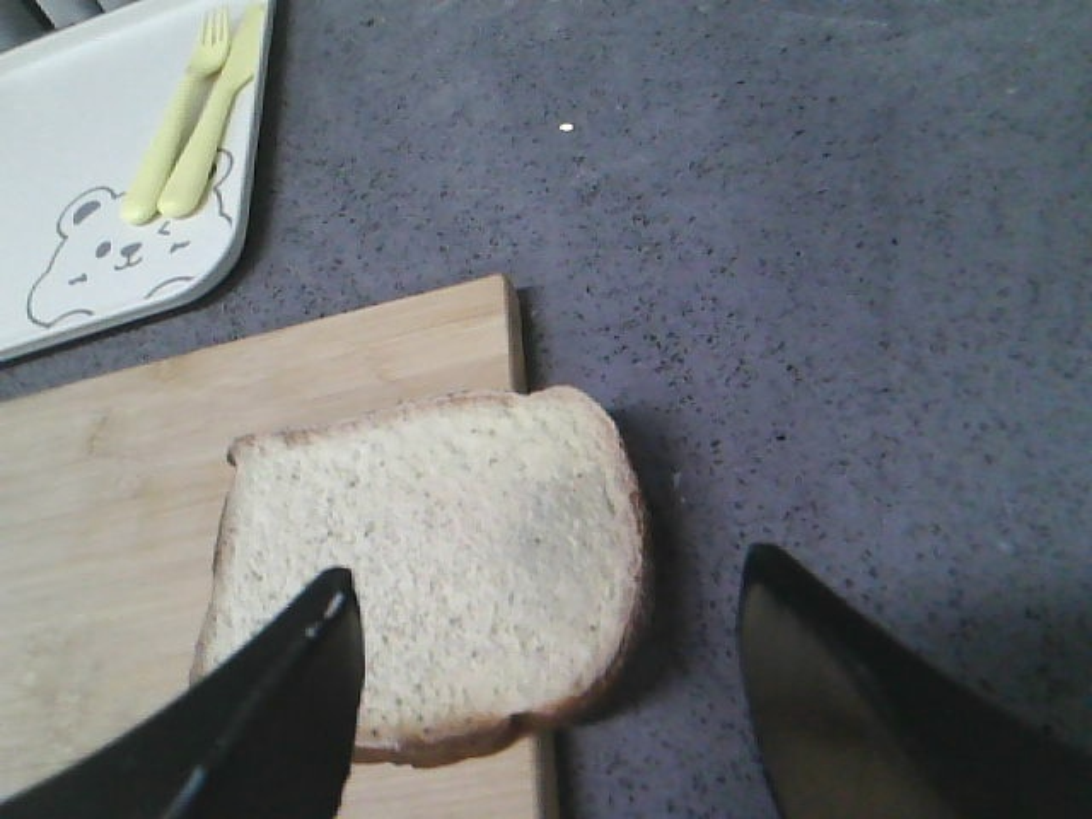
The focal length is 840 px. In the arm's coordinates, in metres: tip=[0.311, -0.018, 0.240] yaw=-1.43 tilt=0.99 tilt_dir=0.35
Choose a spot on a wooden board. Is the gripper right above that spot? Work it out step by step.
Wooden board: pixel (115, 473)
Going straight down, the gripper lands at: (718, 787)
Error right in the image ≈ -0.210 m
Error up in the image ≈ 0.119 m
Image right, in the arm's axes = (cos(yaw), sin(yaw)) = (cos(-1.43), sin(-1.43)) = (0.140, -0.990)
Image up, in the arm's axes = (-sin(yaw), cos(yaw)) = (0.990, 0.140)
Move = error right · image right + error up · image up = -0.210 · (0.140, -0.990) + 0.119 · (0.990, 0.140) = (0.088, 0.225) m
New position = tip + move = (0.311, -0.018) + (0.088, 0.225) = (0.399, 0.207) m
Distance to move = √(0.088² + 0.225²) = 0.242 m
Lined up (within 0.02 m)? 0.242 ≥ 0.02, so no
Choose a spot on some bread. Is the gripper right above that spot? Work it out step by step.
Bread: pixel (483, 512)
Going straight down, the gripper lands at: (718, 787)
Error right in the image ≈ -0.054 m
Error up in the image ≈ 0.072 m
Image right, in the arm's axes = (cos(yaw), sin(yaw)) = (cos(-1.43), sin(-1.43)) = (0.140, -0.990)
Image up, in the arm's axes = (-sin(yaw), cos(yaw)) = (0.990, 0.140)
Move = error right · image right + error up · image up = -0.054 · (0.140, -0.990) + 0.072 · (0.990, 0.140) = (0.064, 0.064) m
New position = tip + move = (0.311, -0.018) + (0.064, 0.064) = (0.375, 0.046) m
Distance to move = √(0.064² + 0.064²) = 0.091 m
Lined up (within 0.02 m)? 0.091 ≥ 0.02, so no
